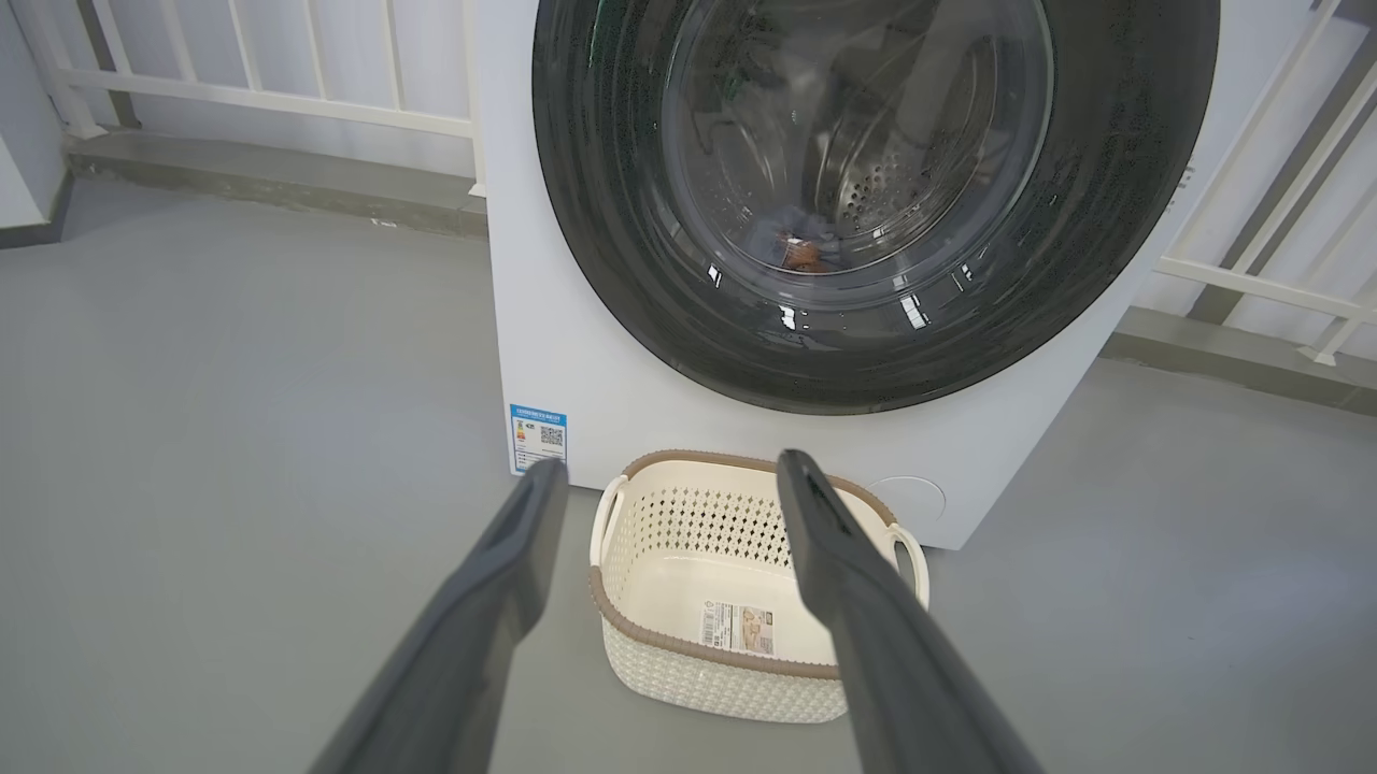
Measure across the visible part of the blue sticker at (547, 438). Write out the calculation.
Actual size ≈ 6.8 cm
Opposite edges: (511, 438), (567, 438)
Size in pixels = 567 − 511 = 56 px
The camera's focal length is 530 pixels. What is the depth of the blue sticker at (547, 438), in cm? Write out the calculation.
Distance = focal length × actual size ÷ size in pixels = 530 × 6.8 ÷ 56 = 64.4 cm
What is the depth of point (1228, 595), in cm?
66.2
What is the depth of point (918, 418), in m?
0.537
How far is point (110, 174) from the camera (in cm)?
126.7
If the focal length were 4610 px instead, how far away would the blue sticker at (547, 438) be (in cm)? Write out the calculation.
Distance = focal length × actual size ÷ size in pixels = 4610 × 6.8 ÷ 56 = 559.8 cm
